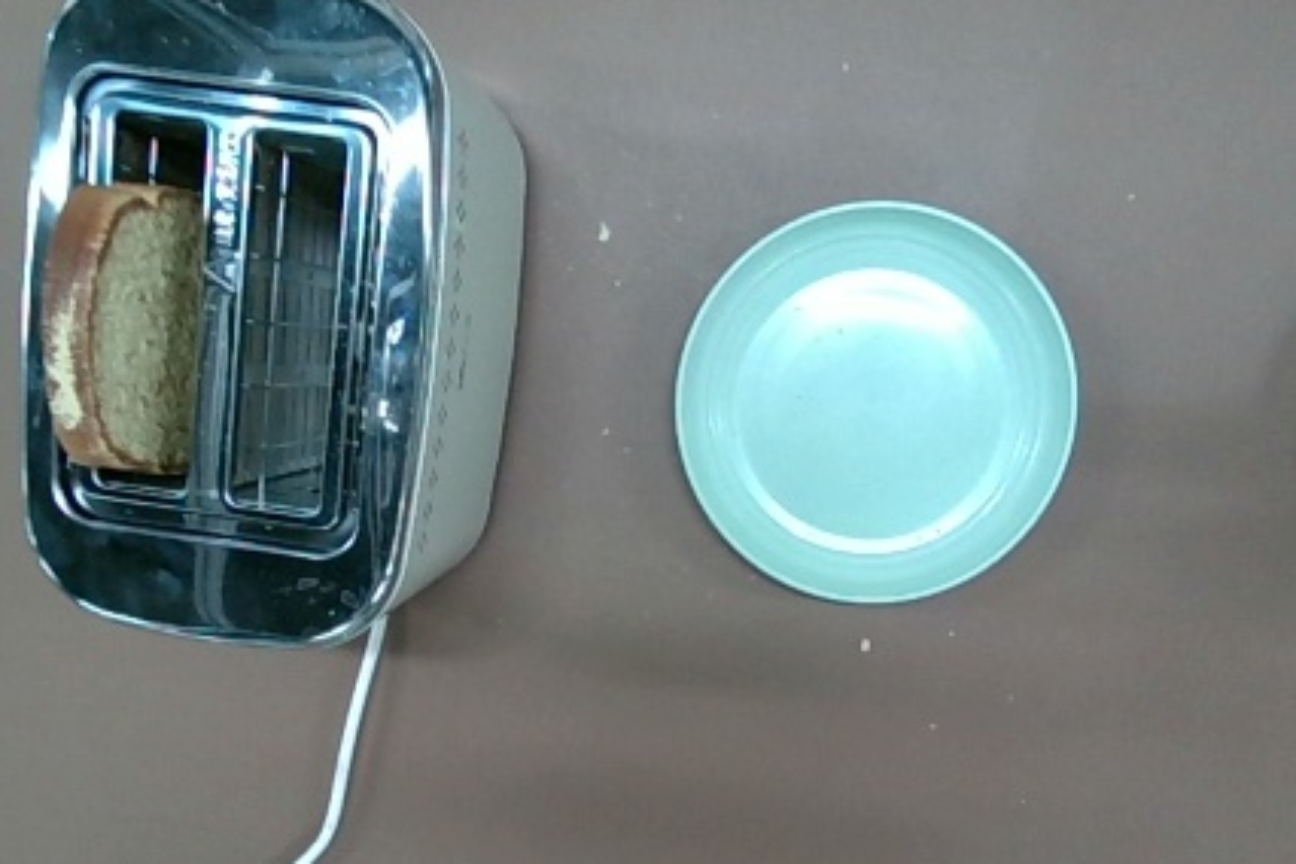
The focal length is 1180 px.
The bread slice seen at (129, 244) measures 5.6 centimetres across.
In real life, the bread slice seen at (129, 244) is about 9.9 centimetres long.
The real width of the plate seen at (877, 372) is roughly 19.7 centimetres.
From the camera's viewpoint, the closer of the plate seen at (877, 372) and the toaster seen at (351, 165) is the toaster.
The photo places the bread slice seen at (129, 244) at a depth of 41.1 centimetres.
